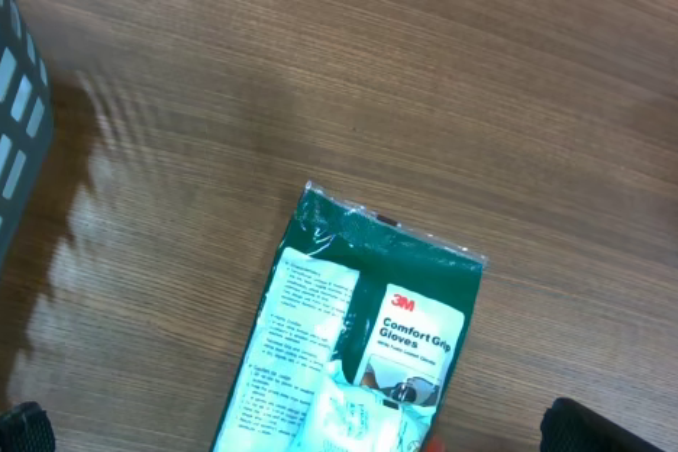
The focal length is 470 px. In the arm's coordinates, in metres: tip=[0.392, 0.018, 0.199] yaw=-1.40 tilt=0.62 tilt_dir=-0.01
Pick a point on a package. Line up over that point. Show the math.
Package: at (365, 306)
Spot straight below the gripper: (256, 363)
Gap right in the image ≈ 0.069 m
Gap up in the image ≈ 0.036 m
Image right, in the arm's axes = (cos(yaw), sin(yaw)) = (cos(-1.40), sin(-1.40)) = (0.170, -0.985)
Image up, in the arm's axes = (-sin(yaw), cos(yaw)) = (0.985, 0.170)
Move = gap right × image right + gap up × image up = 0.069 × (0.170, -0.985) + 0.036 × (0.985, 0.170) = (0.047, -0.062) m
Goal = tip + move = (0.392, 0.018) + (0.047, -0.062) = (0.439, -0.044) m
Length of the move = √(0.047² + (-0.062)²) = 0.078 m
Lined up before the move (within 0.02 m)? 0.078 ≥ 0.02, so no
